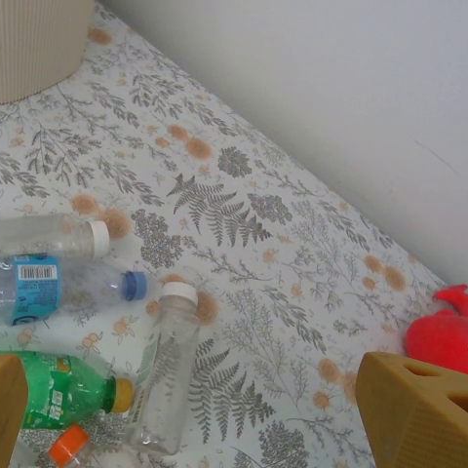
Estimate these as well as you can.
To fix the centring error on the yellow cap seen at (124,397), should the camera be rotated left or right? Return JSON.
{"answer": "left"}
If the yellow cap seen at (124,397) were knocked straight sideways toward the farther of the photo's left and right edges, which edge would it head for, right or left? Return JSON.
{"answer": "right"}
